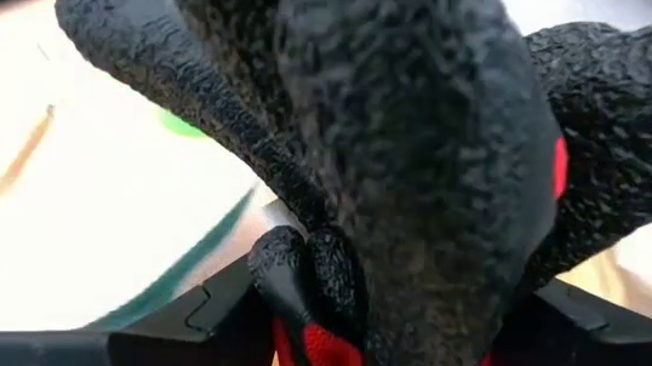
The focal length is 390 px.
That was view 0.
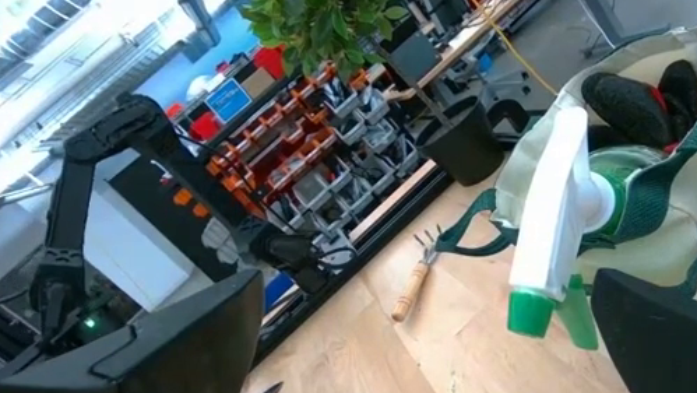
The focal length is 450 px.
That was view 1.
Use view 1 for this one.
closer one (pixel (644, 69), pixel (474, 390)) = pixel (644, 69)
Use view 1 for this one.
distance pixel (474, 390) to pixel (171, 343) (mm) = 353
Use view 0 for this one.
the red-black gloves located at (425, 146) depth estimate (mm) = 45
